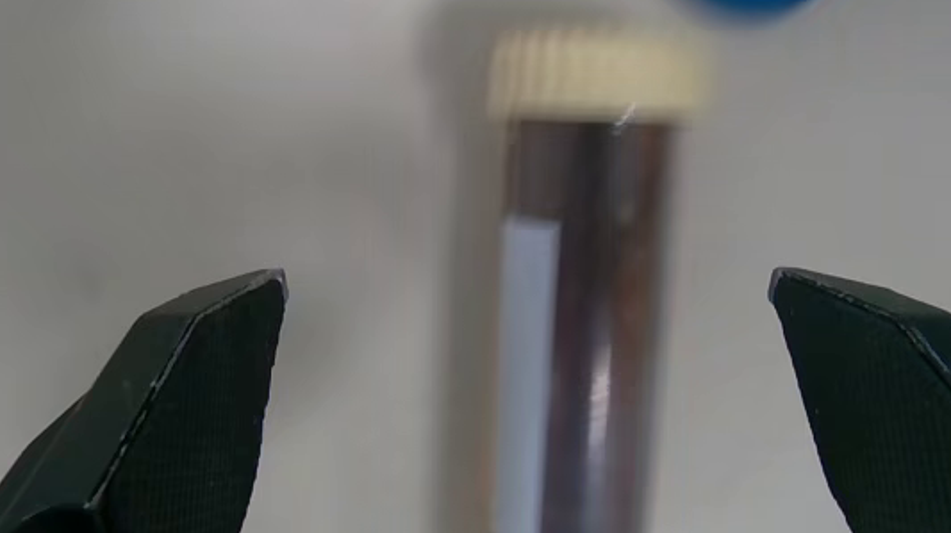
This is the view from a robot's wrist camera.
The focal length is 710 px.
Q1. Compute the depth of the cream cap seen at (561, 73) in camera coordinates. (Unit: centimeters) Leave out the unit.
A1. 10.7

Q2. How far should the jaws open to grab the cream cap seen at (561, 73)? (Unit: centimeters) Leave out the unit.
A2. 1.4

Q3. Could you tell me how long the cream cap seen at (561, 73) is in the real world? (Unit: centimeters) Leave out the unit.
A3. 3.4

